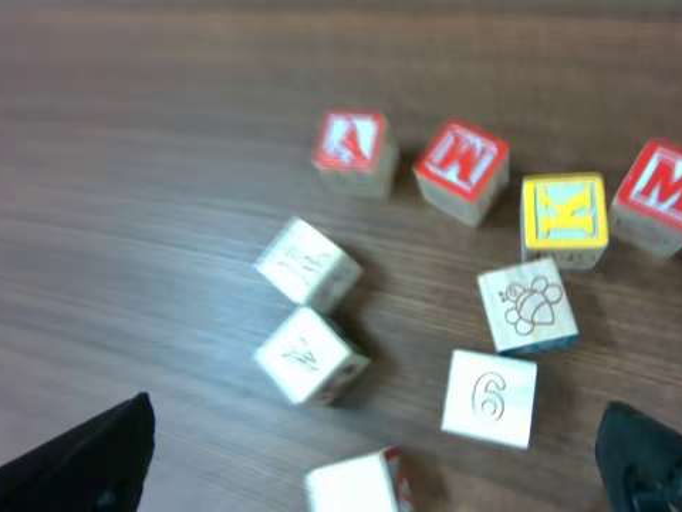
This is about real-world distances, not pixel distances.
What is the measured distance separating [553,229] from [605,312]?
46 millimetres

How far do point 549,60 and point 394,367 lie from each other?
174 millimetres

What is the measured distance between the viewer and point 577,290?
0.628ft

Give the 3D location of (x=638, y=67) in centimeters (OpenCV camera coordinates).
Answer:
(14.6, -9.2, 21.3)

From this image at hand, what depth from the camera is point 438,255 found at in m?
0.22

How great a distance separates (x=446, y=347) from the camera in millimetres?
202

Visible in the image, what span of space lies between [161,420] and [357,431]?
10.2 centimetres

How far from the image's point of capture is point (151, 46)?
32.5 cm

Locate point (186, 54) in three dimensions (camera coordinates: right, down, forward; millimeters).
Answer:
(-101, -133, 311)

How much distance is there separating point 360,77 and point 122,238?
16.7cm

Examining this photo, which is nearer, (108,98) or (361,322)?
(361,322)

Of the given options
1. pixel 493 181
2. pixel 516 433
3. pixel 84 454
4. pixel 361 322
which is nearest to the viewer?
pixel 84 454

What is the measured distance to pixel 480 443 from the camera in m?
0.19

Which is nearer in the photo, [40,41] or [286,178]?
[286,178]

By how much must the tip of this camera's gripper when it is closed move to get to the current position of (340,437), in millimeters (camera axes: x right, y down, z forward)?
(-7, 46, 110)

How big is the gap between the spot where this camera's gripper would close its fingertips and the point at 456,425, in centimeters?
8.1

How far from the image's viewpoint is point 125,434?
3.47 inches

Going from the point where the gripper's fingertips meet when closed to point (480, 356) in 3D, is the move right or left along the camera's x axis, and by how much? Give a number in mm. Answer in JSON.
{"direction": "right", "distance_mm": 46}

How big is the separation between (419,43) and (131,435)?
241 millimetres

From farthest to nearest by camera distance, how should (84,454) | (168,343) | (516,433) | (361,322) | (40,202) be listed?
(40,202)
(168,343)
(361,322)
(516,433)
(84,454)

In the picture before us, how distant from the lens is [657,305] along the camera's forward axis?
180mm

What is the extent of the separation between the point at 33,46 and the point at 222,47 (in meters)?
0.17

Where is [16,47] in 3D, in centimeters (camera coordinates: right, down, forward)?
(-25.1, -16.2, 37.4)

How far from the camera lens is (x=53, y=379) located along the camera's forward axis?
10.40 inches

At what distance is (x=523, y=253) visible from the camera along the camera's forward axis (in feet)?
0.62

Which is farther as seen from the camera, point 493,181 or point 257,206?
point 257,206

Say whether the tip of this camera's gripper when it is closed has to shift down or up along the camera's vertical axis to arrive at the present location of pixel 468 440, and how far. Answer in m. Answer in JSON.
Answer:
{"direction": "down", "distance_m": 0.042}
